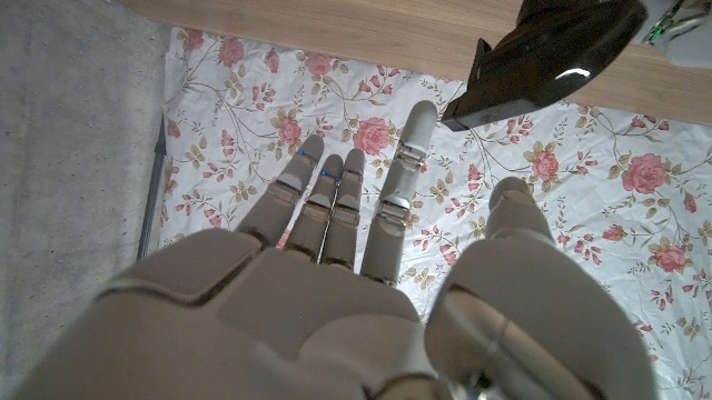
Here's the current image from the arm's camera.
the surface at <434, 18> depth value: 36.8cm
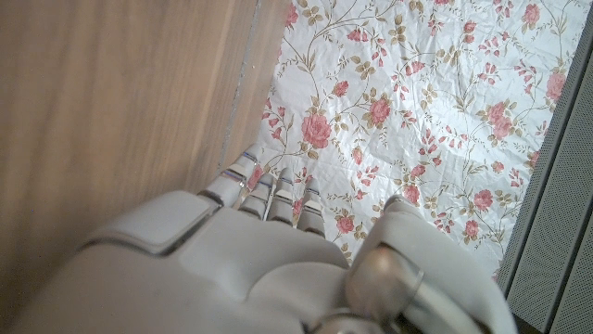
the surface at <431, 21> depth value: 54.3cm
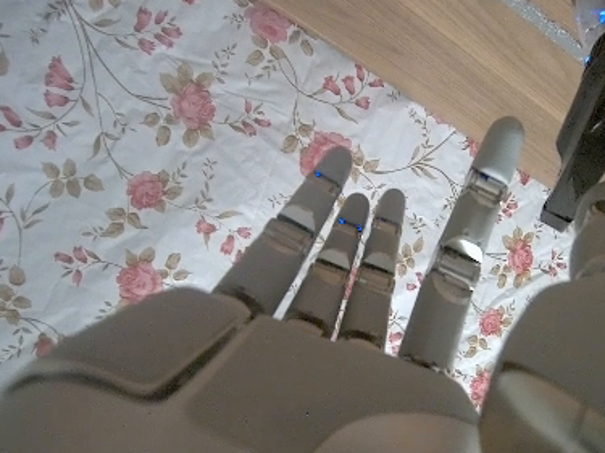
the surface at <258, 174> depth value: 56.8cm
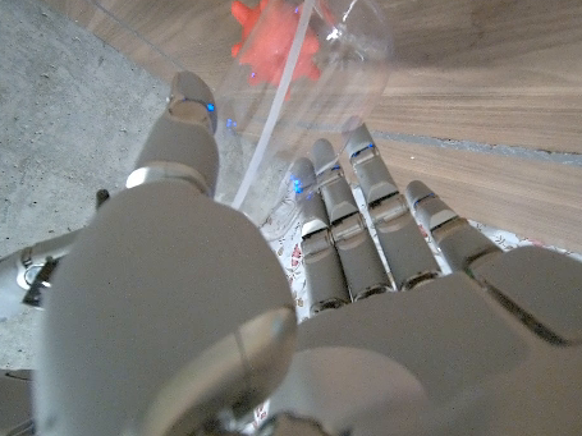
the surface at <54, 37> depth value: 58.8cm
